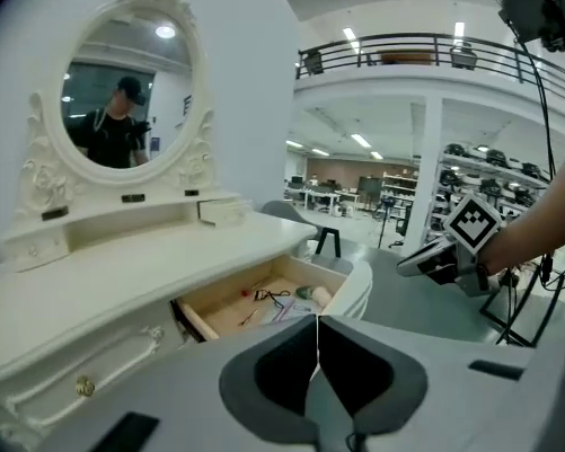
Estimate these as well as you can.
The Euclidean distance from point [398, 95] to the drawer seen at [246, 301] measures 3.0 m.
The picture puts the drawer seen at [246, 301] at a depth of 0.4 m.
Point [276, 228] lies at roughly 0.6 m from the camera.
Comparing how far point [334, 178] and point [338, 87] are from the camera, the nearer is point [338, 87].
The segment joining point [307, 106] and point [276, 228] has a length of 3.3 m.
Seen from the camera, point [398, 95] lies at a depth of 1.7 m.
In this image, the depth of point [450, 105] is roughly 1.4 m.
